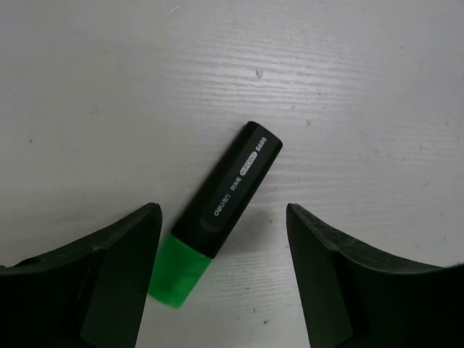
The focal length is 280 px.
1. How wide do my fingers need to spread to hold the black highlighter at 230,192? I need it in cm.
Roughly 2.6 centimetres
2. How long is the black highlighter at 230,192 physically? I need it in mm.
Roughly 106 millimetres
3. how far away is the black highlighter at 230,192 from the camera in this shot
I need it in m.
Roughly 0.146 metres
